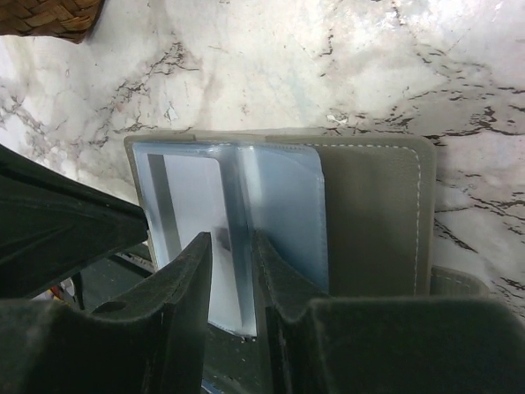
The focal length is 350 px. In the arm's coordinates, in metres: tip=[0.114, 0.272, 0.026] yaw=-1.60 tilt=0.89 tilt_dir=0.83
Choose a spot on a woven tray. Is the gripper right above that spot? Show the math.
Woven tray: pixel (61, 9)
Spot straight below the gripper: (236, 237)
Offset right in the picture ≈ -0.104 m
Offset up in the picture ≈ 0.100 m
Picture right, in the arm's axes = (cos(yaw), sin(yaw)) = (cos(-1.60), sin(-1.60)) = (-0.029, -1.000)
Picture up, in the arm's axes = (-sin(yaw), cos(yaw)) = (1.000, -0.029)
Move = offset right * picture right + offset up * picture up = -0.104 * (-0.029, -1.000) + 0.100 * (1.000, -0.029) = (0.103, 0.101) m
Goal = tip + move = (0.114, 0.272) + (0.103, 0.101) = (0.217, 0.373) m
Distance to move = sqrt(0.103^2 + 0.101^2) = 0.144 m
Lined up (within 0.02 m)? 0.144 >= 0.02, so no
